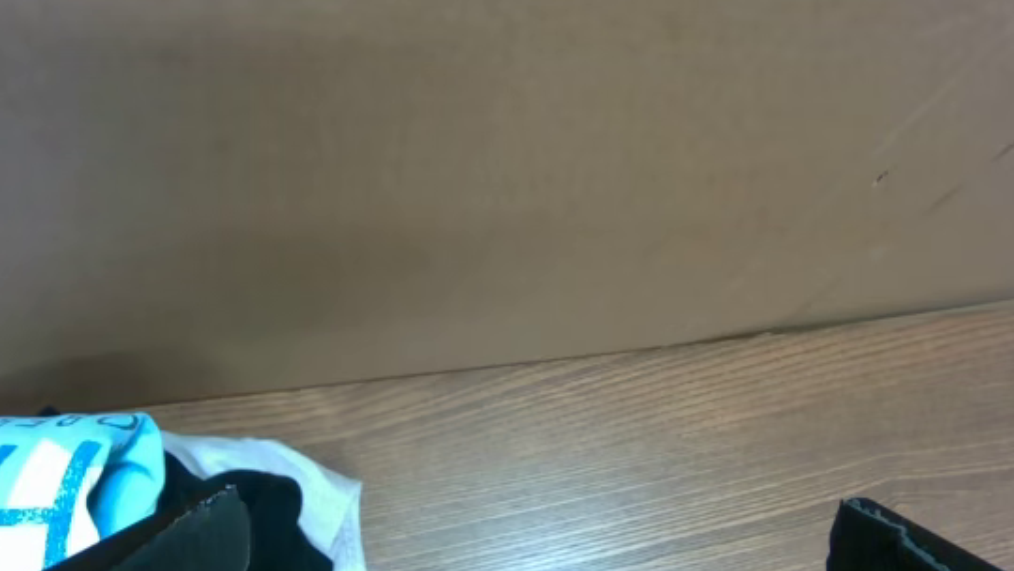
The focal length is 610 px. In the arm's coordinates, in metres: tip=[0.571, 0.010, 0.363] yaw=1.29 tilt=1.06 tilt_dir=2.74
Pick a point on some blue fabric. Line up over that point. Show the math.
Blue fabric: pixel (55, 479)
Going straight down, the gripper lands: below the picture
Gap right in the picture ≈ -0.154 m
Gap up in the picture ≈ 0.047 m
Picture right, in the arm's axes = (cos(yaw), sin(yaw)) = (cos(1.29), sin(1.29)) = (0.277, 0.961)
Picture up, in the arm's axes = (-sin(yaw), cos(yaw)) = (-0.961, 0.277)
Move = gap right * picture right + gap up * picture up = -0.154 * (0.277, 0.961) + 0.047 * (-0.961, 0.277) = (-0.088, -0.135) m
Target = tip + move = (0.571, 0.010) + (-0.088, -0.135) = (0.483, -0.125) m
Length of the move = sqrt((-0.088)^2 + (-0.135)^2) = 0.161 m
Already lined up (within 0.02 m)? 0.161 >= 0.02, so no
